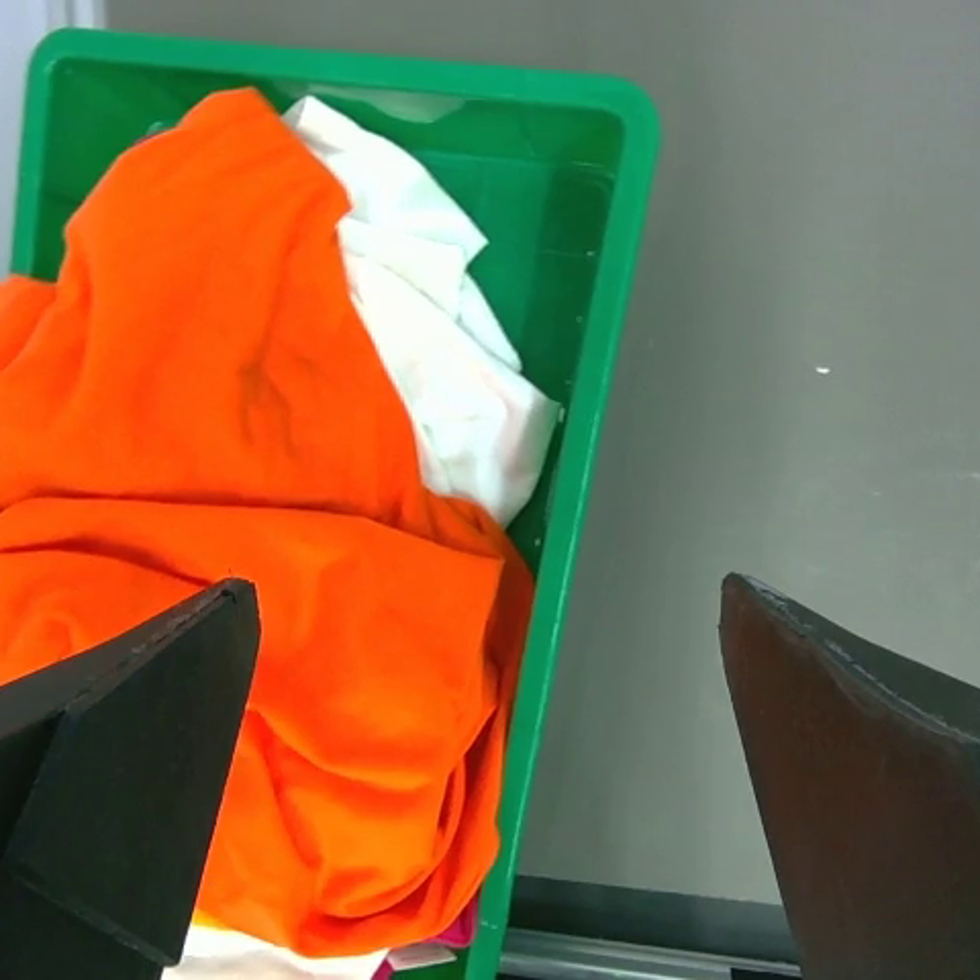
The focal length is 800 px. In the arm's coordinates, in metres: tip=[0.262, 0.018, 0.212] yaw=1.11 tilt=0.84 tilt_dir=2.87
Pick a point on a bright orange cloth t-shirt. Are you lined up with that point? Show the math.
Bright orange cloth t-shirt: pixel (168, 419)
Where the gripper would land if lowered vertically: (570, 527)
Offset right in the image ≈ -0.118 m
Offset up in the image ≈ 0.037 m
Image right, in the arm's axes = (cos(yaw), sin(yaw)) = (cos(1.11), sin(1.11)) = (0.445, 0.896)
Image up, in the arm's axes = (-sin(yaw), cos(yaw)) = (-0.896, 0.445)
Move = offset right × image right + offset up × image up = -0.118 × (0.445, 0.896) + 0.037 × (-0.896, 0.445) = (-0.086, -0.089) m
Goal = tip + move = (0.262, 0.018) + (-0.086, -0.089) = (0.176, -0.071) m
Distance to move = √((-0.086)² + (-0.089)²) = 0.124 m
Lined up (within 0.02 m)? 0.124 ≥ 0.02, so no
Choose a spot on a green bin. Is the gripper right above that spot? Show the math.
Green bin: pixel (544, 154)
Where the gripper would land if lowered vertically: (570, 527)
Offset right in the image ≈ -0.015 m
Offset up in the image ≈ 0.143 m
Image right, in the arm's axes = (cos(yaw), sin(yaw)) = (cos(1.11), sin(1.11)) = (0.445, 0.896)
Image up, in the arm's axes = (-sin(yaw), cos(yaw)) = (-0.896, 0.445)
Move = offset right × image right + offset up × image up = -0.015 × (0.445, 0.896) + 0.143 × (-0.896, 0.445) = (-0.135, 0.050) m
Goal = tip + move = (0.262, 0.018) + (-0.135, 0.050) = (0.127, 0.068) m
Distance to move = √((-0.135)² + 0.050²) = 0.144 m
Lined up (within 0.02 m)? 0.144 ≥ 0.02, so no
